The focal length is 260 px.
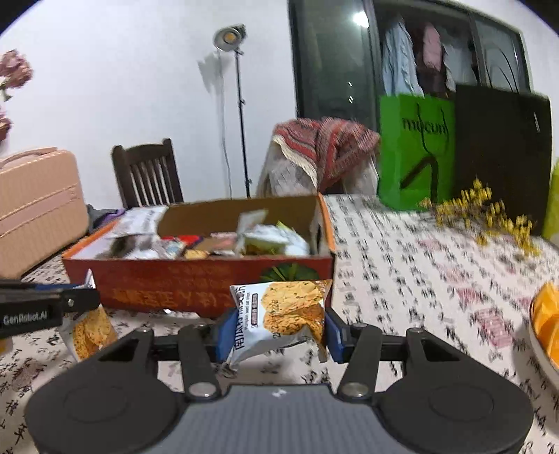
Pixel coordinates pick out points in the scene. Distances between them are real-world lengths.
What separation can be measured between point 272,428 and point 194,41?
1955 millimetres

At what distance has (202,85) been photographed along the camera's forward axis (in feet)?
4.83

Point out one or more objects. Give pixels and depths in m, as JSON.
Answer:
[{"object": "cracker packet", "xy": [283, 316], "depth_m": 0.131}]

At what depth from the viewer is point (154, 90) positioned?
3.213 ft

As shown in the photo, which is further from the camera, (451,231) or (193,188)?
(193,188)

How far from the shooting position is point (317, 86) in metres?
1.69

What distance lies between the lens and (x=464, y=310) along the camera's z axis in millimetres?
224

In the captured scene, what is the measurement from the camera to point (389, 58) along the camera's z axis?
190.2 centimetres

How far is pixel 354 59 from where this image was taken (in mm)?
1556

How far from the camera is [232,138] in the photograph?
170.1cm

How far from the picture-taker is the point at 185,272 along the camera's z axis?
225mm

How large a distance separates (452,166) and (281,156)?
31.99 inches

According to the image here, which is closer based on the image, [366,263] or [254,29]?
[366,263]

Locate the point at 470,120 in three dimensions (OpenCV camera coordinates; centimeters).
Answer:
(42.2, -29.1, 40.3)

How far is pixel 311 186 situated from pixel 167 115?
0.85m

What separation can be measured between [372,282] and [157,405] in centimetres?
28.4

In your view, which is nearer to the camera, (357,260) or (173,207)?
(357,260)

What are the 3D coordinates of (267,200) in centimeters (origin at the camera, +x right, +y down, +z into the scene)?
(-2.1, -8.4, 42.0)
